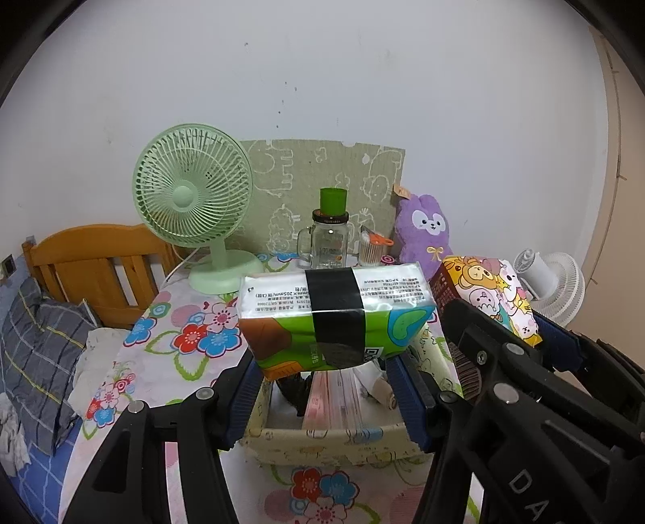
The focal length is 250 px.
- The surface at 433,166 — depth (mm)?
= 542
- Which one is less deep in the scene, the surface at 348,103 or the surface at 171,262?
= surface at 348,103
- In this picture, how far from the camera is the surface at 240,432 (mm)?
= 73
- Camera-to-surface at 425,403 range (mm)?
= 69
